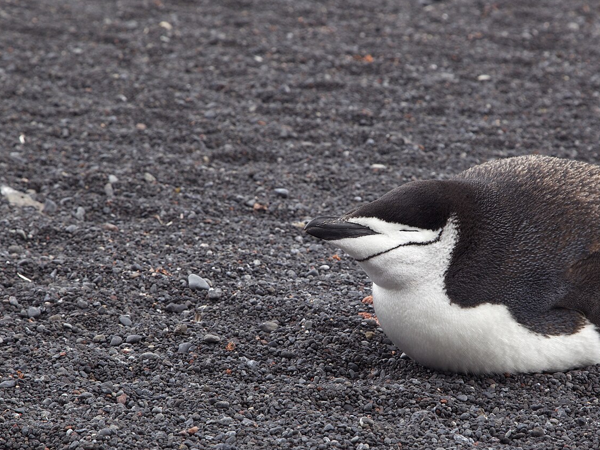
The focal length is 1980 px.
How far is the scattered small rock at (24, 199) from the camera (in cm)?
931.2
